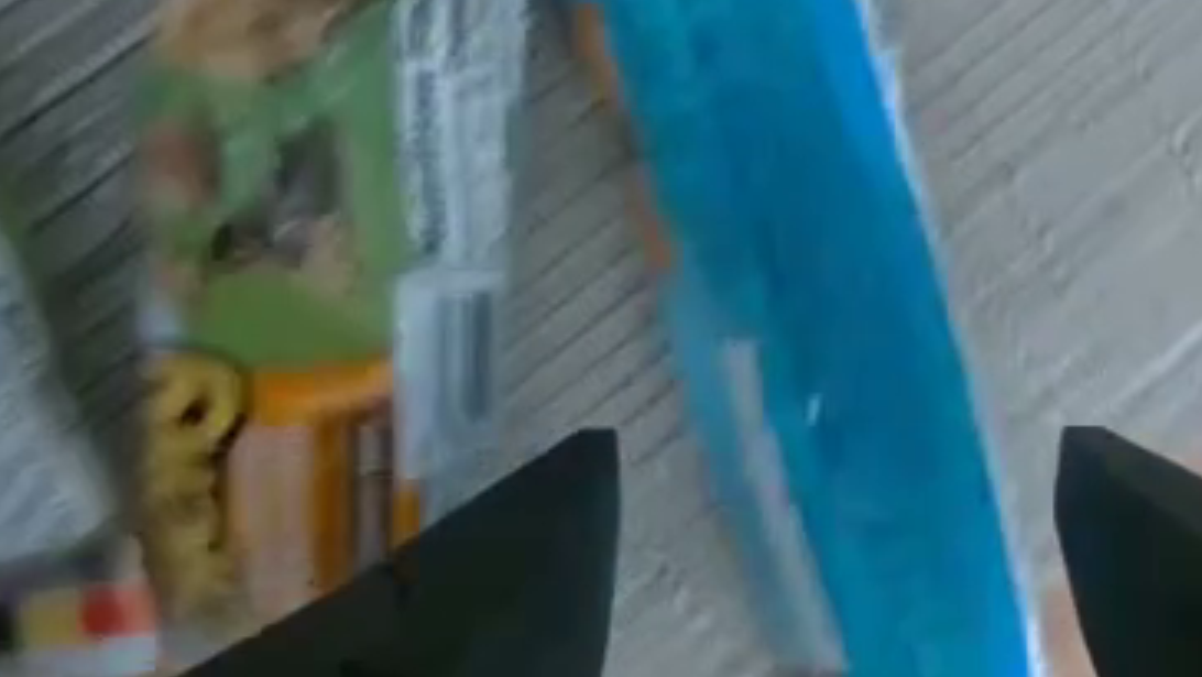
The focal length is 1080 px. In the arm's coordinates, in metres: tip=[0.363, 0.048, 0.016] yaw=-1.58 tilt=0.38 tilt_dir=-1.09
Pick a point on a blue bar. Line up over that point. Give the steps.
Blue bar: pixel (804, 401)
Where the gripper would land: (780, 417)
Offset right in the picture: about 0.002 m
Offset up in the picture: about 0.002 m
Picture right, in the arm's axes = (cos(yaw), sin(yaw)) = (cos(-1.58), sin(-1.58)) = (-0.009, -1.000)
Picture up, in the arm's axes = (-sin(yaw), cos(yaw)) = (1.000, -0.009)
Move = offset right * picture right + offset up * picture up = 0.002 * (-0.009, -1.000) + 0.002 * (1.000, -0.009) = (0.002, -0.002) m
New position = tip + move = (0.363, 0.048) + (0.002, -0.002) = (0.365, 0.046) m
Distance to move = sqrt(0.002^2 + (-0.002)^2) = 0.003 m
Lined up before the move (within 0.02 m)? 0.003 < 0.02, so yes
